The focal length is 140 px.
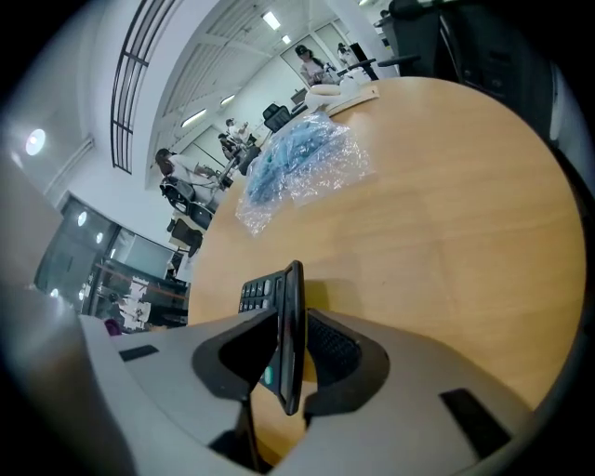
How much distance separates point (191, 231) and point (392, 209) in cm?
347.2

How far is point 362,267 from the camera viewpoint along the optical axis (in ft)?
0.383

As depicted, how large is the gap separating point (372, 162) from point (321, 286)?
16.3 centimetres

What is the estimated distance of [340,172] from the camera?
177 mm

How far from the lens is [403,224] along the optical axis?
0.346ft

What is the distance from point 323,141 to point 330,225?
15.4 cm

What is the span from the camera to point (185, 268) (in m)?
2.846

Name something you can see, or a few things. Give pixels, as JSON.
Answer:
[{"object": "calculator", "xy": [258, 294]}]

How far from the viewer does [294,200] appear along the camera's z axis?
8.69 inches

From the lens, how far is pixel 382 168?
5.50 inches

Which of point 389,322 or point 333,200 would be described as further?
point 333,200

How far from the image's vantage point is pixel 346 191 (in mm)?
163

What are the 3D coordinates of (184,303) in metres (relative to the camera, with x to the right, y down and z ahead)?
(-2.710, 1.593, 2.757)

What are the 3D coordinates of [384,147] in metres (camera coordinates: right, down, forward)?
(0.120, -0.122, 0.148)

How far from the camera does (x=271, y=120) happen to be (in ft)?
6.730

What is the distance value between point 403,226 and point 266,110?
2.986 metres

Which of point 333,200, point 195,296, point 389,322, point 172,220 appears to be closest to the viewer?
point 389,322

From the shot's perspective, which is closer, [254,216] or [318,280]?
[318,280]
